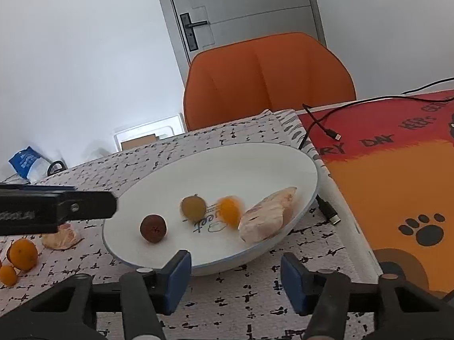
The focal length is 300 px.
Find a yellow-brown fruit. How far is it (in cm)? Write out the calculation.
Pixel: (193, 206)
Opposite edges: (180, 202), (205, 214)
Size in pixels = √((205 − 180)² + (214 − 202)²) = 28 px
Physical size ≈ 2.8 cm
Depth = focal length × physical size / size in pixels = 300 × 2.8 / 28 = 30.0 cm
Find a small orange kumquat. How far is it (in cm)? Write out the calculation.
Pixel: (229, 210)
Opposite edges: (225, 223), (233, 196)
Size in pixels = √((233 − 225)² + (223 − 196)²) = 28 px
Physical size ≈ 2.5 cm
Depth = focal length × physical size / size in pixels = 300 × 2.5 / 28 = 26.8 cm
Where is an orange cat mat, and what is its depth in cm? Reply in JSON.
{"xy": [425, 195], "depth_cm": 25.0}
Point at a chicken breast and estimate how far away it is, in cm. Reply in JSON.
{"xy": [266, 220], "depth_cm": 19.0}
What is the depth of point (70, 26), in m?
1.472
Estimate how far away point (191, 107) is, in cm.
75.3
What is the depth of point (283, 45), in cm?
80.3
